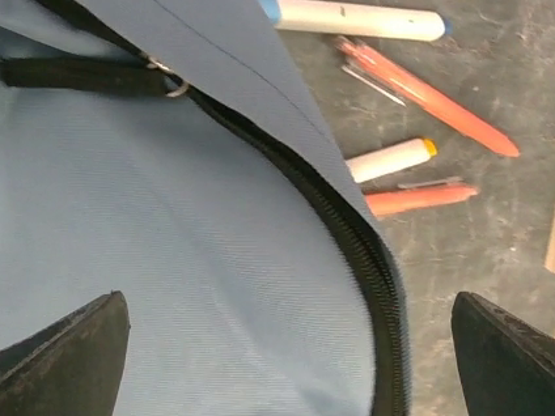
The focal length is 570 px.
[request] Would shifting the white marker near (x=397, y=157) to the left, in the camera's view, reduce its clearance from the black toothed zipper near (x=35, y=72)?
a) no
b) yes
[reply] b
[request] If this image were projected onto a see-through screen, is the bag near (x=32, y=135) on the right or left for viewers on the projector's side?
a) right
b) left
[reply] b
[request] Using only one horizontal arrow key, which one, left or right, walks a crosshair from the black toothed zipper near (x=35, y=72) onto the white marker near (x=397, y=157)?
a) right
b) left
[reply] a
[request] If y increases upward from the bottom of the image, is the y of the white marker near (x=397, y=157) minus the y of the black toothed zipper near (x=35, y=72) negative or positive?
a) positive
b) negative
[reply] b
